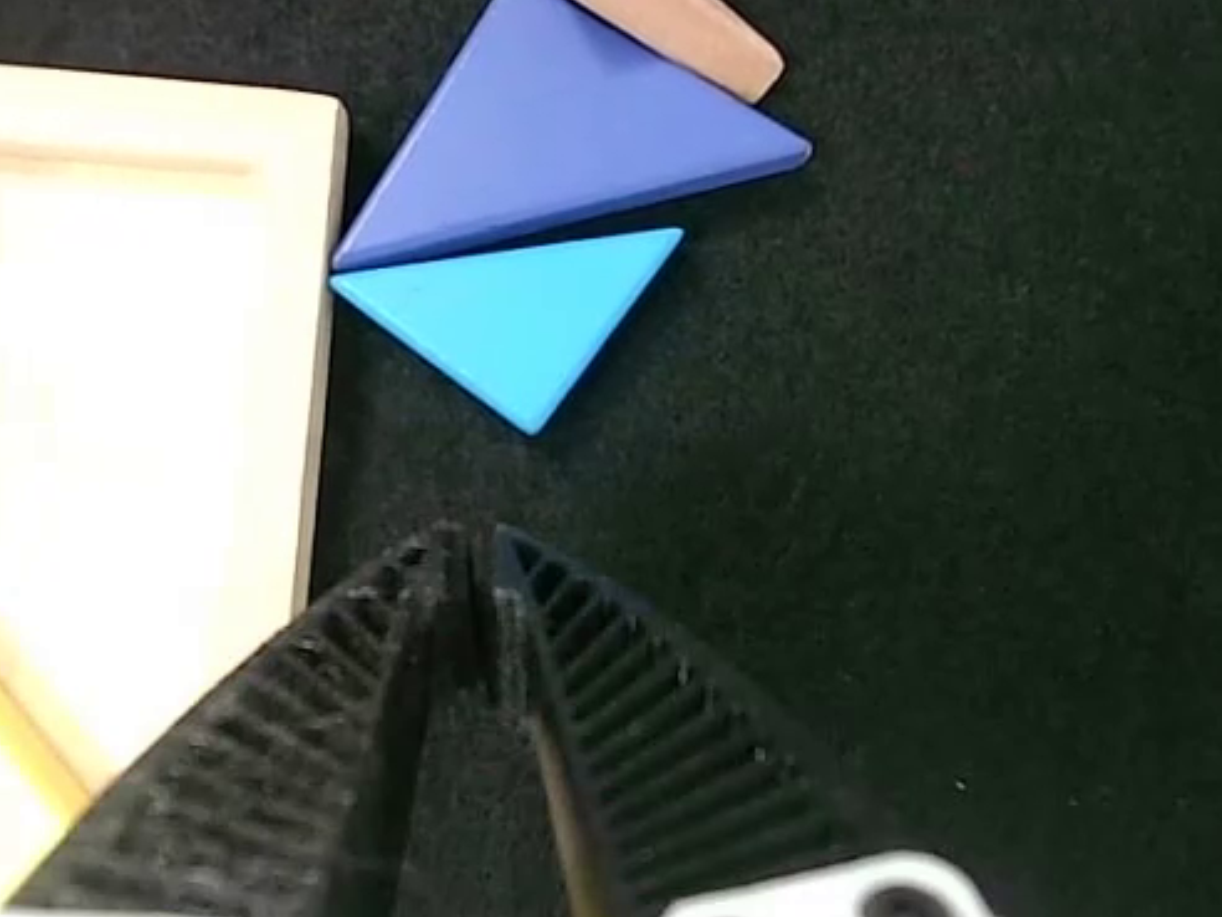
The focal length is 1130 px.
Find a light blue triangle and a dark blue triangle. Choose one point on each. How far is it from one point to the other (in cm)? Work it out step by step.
Light blue triangle: at (520, 316), depth ≈ 15.5 cm
Dark blue triangle: at (555, 130), depth ≈ 15.7 cm
Difference in the image plane ≈ 2.6 cm
Depth difference = 15.7 − 15.5 = 0.2 cm
Straight-line distance = √(difference in the image plane² + depth difference²) = √(2.6² + 0.2²) = 2.6 cm
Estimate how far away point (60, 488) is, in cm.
15.6
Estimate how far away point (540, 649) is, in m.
0.11
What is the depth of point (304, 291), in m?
0.16
